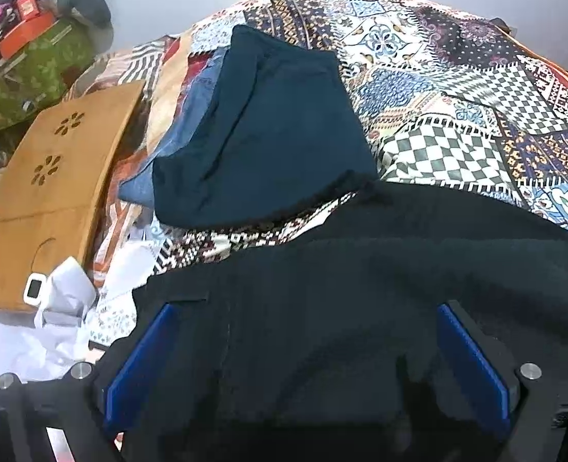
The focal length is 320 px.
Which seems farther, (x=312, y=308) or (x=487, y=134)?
(x=487, y=134)

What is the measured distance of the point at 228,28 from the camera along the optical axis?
1.729 ft

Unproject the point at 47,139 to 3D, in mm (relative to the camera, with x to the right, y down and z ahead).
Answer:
(-512, -184, 515)

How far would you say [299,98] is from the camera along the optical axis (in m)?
0.41

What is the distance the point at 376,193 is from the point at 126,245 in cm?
24.5

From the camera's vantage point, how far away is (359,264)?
0.644 ft

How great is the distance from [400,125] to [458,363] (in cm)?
31.1

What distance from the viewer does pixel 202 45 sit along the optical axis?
0.53m

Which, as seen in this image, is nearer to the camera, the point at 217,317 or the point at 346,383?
the point at 346,383

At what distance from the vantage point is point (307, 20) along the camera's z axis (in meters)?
0.54

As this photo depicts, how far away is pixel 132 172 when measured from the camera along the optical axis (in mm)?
492

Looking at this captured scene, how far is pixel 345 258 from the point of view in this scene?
0.20m

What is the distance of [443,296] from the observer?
169 millimetres

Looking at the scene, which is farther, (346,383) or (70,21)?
(70,21)

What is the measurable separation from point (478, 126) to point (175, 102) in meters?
0.46

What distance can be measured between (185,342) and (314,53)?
451 millimetres

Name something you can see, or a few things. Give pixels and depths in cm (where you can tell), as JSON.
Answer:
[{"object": "green bag", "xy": [28, 74]}, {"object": "wooden lap tray", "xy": [47, 192], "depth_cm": 42.8}, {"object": "patchwork cover", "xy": [484, 90]}, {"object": "folded dark teal garment", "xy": [264, 131], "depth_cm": 38.3}]

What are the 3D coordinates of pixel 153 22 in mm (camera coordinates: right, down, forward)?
(-642, -973, 1168)
